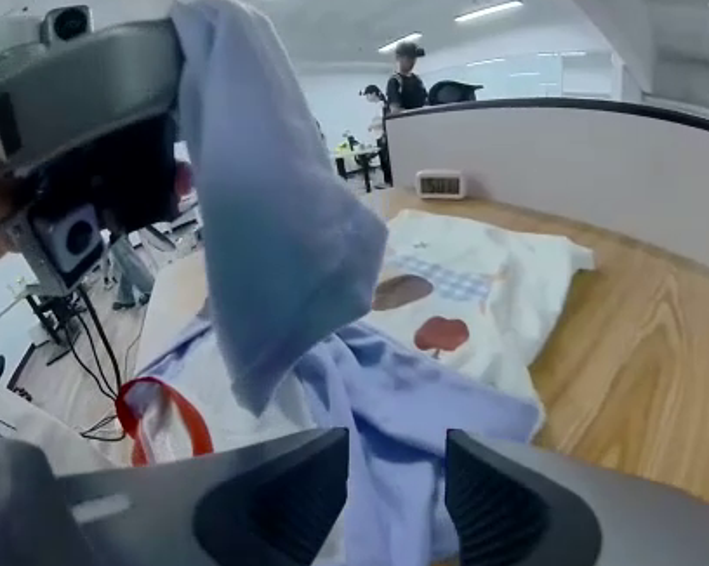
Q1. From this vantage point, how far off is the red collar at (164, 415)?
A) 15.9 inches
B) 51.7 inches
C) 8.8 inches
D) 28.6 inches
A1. C

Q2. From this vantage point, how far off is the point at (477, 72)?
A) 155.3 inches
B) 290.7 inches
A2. A

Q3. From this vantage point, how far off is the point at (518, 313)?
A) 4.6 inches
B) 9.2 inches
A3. B

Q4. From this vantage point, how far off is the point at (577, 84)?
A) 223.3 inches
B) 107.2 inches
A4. B

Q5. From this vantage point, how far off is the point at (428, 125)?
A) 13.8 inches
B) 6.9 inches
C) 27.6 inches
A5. C

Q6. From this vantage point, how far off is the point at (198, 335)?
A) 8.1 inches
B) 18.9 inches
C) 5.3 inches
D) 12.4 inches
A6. D

